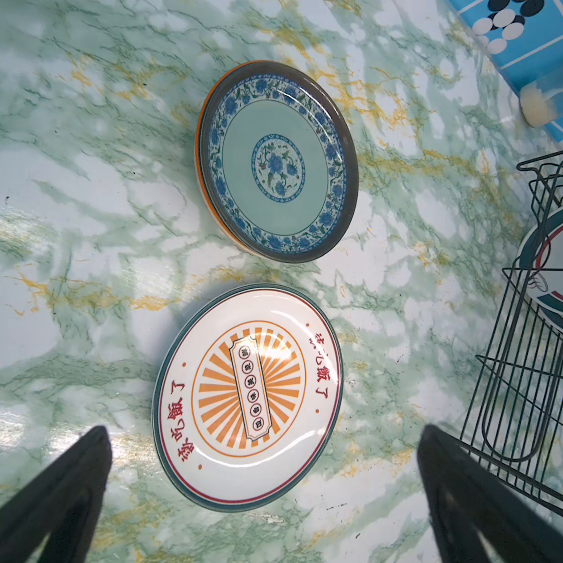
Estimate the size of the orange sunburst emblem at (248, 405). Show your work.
Real size ≈ 11.3 cm
Edge pixels: (248, 323), (248, 455)
Apparent size = 455 − 323 = 132 px
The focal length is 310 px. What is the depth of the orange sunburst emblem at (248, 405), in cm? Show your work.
Distance = focal length × real size / apparent size = 310 × 11.3 / 132 = 26.5 cm
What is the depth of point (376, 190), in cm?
35.8
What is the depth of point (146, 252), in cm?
24.7
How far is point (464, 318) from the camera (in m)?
0.433
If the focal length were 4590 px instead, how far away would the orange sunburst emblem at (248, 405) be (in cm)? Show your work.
Distance = focal length × real size / apparent size = 4590 × 11.3 / 132 = 392.9 cm
